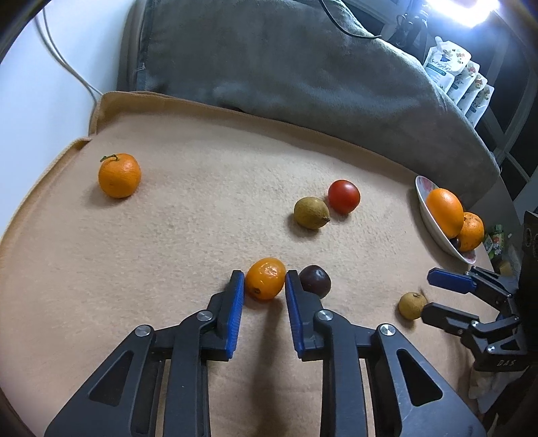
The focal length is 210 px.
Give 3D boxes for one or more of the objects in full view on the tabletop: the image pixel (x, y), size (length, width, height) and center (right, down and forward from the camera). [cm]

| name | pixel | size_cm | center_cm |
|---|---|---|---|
| olive green fruit | [310, 212] | [2.8, 1.8, 2.0] | [3.4, -0.3, 16.5] |

